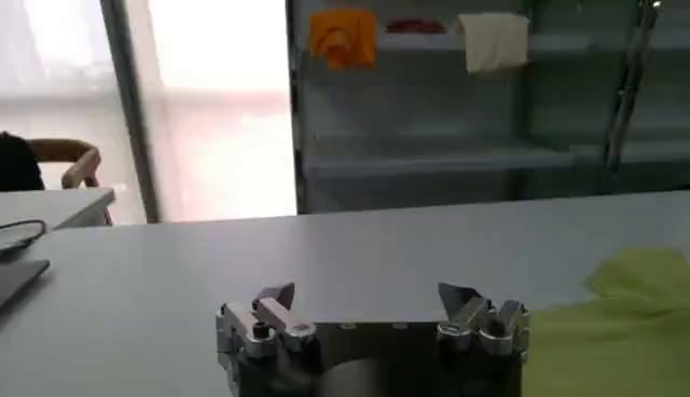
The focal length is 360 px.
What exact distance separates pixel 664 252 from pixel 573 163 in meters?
0.891

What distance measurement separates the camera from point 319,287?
36.0 centimetres

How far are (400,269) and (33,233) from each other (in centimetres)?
49.8

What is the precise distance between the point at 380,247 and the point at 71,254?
38.0cm

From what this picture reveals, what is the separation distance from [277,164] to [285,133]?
147 millimetres

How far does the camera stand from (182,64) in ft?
4.818

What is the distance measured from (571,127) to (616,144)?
16.6 cm

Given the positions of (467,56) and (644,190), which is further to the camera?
(644,190)

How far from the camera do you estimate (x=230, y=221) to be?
1.709ft

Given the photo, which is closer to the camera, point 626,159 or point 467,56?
point 467,56

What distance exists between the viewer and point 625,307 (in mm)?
318

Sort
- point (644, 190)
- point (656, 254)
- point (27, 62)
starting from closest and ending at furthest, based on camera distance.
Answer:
point (656, 254) → point (27, 62) → point (644, 190)

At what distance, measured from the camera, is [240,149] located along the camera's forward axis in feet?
5.197

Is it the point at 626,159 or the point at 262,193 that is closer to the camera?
the point at 626,159

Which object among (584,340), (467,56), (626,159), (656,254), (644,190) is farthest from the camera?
(644,190)

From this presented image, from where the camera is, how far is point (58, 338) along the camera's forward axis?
11.60 inches

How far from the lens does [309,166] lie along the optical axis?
3.569 feet

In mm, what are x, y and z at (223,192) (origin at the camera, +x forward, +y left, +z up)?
(1649, 568, 48)

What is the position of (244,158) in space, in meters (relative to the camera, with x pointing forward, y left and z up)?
(1.598, 0.458, 0.201)

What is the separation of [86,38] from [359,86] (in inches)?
44.10

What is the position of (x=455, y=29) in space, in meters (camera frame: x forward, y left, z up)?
(1.096, -0.339, 0.536)

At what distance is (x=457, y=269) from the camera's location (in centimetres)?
39.1

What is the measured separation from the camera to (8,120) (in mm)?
1486
